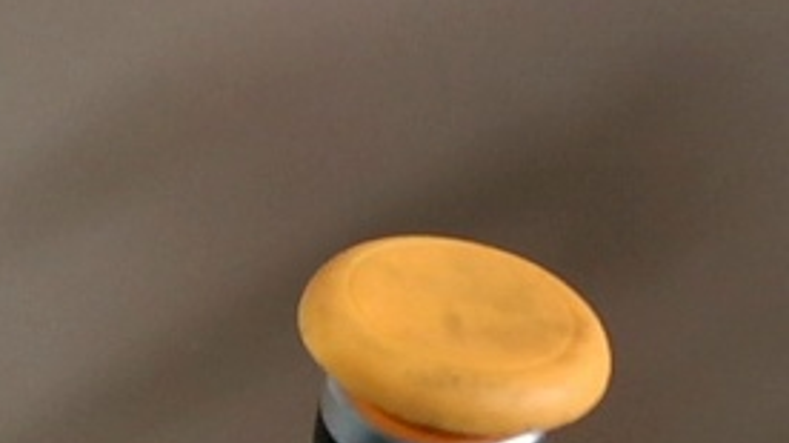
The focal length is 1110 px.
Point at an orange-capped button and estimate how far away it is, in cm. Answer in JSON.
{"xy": [453, 335], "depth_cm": 13.4}
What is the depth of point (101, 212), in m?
0.469
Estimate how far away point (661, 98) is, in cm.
43.2
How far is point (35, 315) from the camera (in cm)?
48.5
